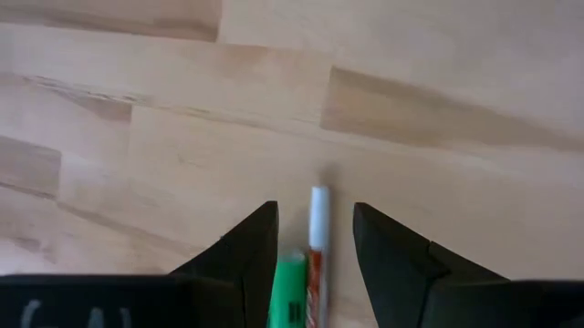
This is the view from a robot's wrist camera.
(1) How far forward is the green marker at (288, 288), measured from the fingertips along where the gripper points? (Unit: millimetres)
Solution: 23
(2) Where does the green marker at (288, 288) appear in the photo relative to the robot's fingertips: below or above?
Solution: below
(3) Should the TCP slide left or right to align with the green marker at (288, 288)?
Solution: left
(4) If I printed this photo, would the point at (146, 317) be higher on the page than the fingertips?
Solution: no
